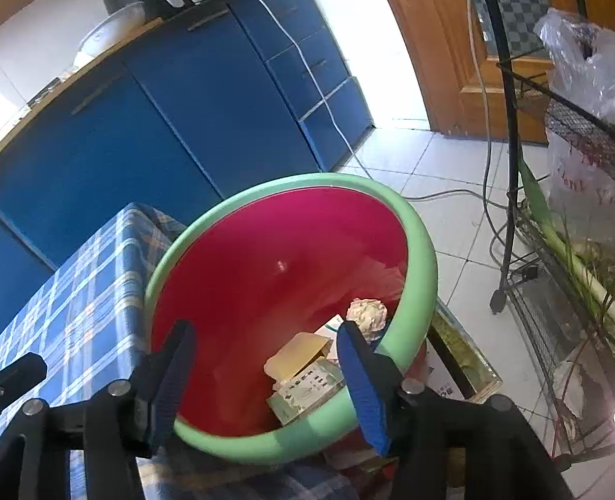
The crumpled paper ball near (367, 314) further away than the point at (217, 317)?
Yes.
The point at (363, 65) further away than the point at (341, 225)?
Yes.
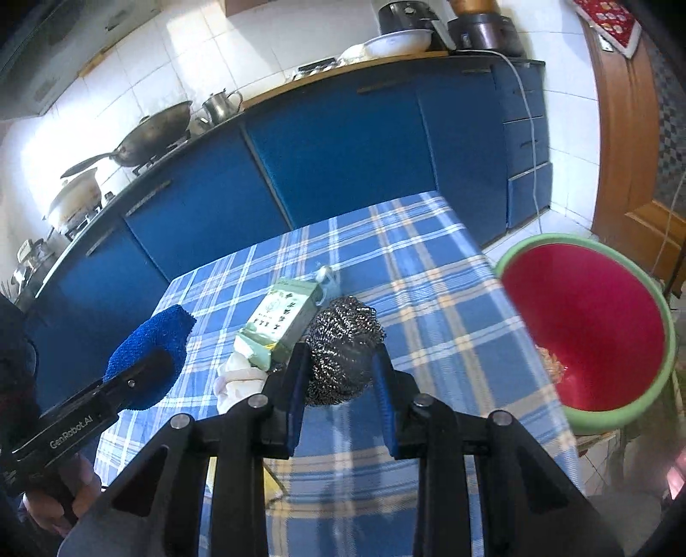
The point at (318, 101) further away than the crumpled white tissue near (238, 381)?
Yes.
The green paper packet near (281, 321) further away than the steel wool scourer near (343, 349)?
Yes.
